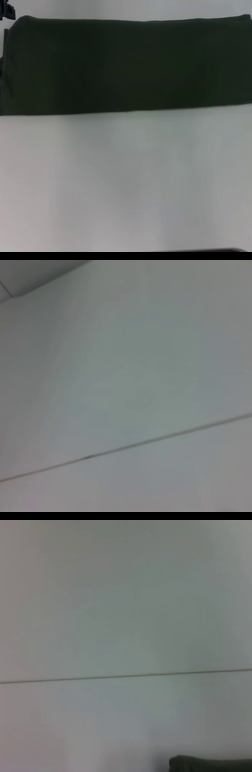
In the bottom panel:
If I'm looking through this camera, how far away is the spot at pixel (x=49, y=632)?
Answer: 359 millimetres
What's the camera's distance to the spot at pixel (x=219, y=635)?
Answer: 408 millimetres
how far between the spot at pixel (x=178, y=697) and the spot at pixel (x=49, y=632)
Answer: 158 millimetres
Determine the distance from the spot at pixel (x=156, y=529) to the spot at pixel (x=74, y=660).
Answer: 321 millimetres
How far is the spot at pixel (x=117, y=692) located from the spot at pixel (x=120, y=710)?
Answer: 20 millimetres
Give me the range from the camera to the spot at pixel (x=117, y=692).
Answer: 323 millimetres
Compute the depth of the spot at pixel (x=156, y=529) in camera coordinates.
Answer: 554 millimetres
does the spot at pixel (x=120, y=710) sit further than 800 millimetres away from the lens
Answer: nope
